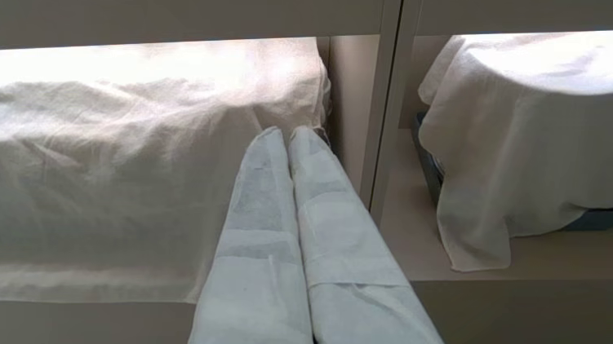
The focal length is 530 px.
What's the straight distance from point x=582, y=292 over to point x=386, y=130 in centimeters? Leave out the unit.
45.5

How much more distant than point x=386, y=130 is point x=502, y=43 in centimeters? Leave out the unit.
17.4

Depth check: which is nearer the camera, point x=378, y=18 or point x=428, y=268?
point x=378, y=18

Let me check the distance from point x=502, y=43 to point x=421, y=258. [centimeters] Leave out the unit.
32.4

